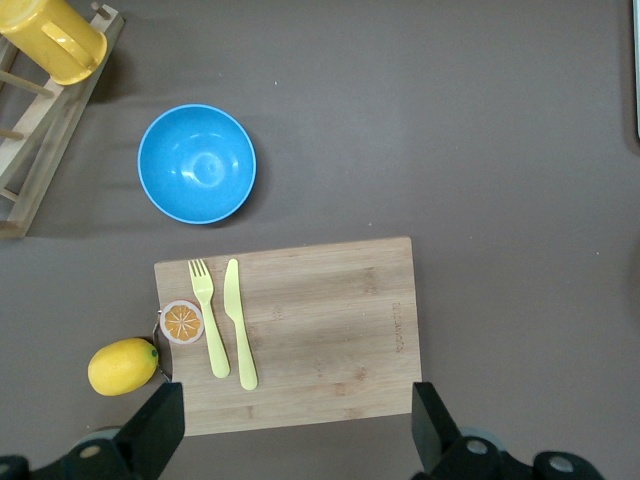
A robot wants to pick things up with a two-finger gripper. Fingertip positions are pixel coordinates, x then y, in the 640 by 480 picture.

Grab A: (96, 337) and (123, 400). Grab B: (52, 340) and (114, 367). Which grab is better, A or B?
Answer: A

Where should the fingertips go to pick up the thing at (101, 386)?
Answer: [[117, 332], [139, 392]]

